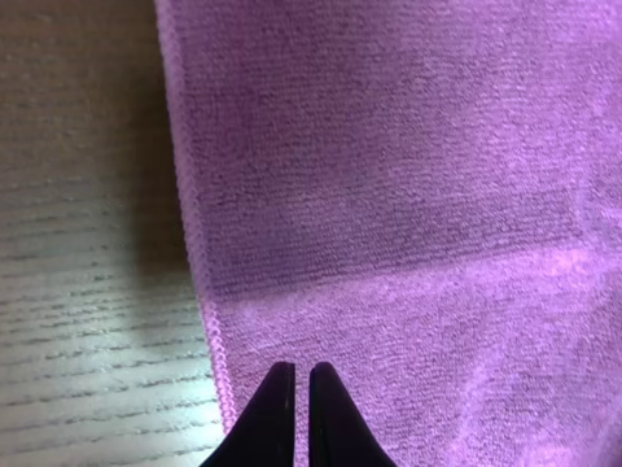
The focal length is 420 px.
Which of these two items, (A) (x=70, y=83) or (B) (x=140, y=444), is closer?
(A) (x=70, y=83)

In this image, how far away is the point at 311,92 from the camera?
0.390 feet

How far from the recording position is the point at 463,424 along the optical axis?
0.500 feet

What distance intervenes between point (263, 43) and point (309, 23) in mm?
14

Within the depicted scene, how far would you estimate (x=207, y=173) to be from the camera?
11.5 cm

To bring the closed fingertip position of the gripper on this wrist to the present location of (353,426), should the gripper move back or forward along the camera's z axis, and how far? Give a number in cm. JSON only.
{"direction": "back", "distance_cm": 3.0}

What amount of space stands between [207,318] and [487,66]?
11.3 centimetres

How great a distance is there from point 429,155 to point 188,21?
0.256ft

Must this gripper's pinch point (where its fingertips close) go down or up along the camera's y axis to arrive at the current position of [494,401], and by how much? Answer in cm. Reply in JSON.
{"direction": "down", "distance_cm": 2.7}

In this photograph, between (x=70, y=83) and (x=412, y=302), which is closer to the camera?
(x=70, y=83)

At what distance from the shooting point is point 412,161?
0.130 meters

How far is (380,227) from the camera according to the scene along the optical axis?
0.132m

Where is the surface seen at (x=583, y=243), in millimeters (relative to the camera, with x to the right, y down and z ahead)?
(98, 3, 152)

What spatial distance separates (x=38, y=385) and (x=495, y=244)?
5.76 inches

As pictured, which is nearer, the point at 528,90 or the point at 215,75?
the point at 215,75

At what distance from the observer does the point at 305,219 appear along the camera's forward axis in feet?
0.412

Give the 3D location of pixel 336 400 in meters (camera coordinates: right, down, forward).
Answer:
(0.004, 0.029, 0.073)

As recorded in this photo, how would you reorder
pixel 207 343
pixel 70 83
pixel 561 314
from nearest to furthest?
pixel 70 83
pixel 207 343
pixel 561 314

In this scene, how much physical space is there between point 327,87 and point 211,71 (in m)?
0.032

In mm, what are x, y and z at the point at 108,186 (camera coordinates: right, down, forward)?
(-53, -12, 108)

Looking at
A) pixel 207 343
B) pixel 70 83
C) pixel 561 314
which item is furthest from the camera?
pixel 561 314

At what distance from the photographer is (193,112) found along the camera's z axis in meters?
0.110

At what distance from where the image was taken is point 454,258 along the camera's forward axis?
0.140 meters

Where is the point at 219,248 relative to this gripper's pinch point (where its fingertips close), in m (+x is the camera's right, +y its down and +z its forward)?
(-0.023, -0.030, 0.025)

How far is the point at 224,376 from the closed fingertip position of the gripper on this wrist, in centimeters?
3.8

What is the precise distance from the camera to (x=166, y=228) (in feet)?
0.374

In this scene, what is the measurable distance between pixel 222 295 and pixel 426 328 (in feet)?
0.227
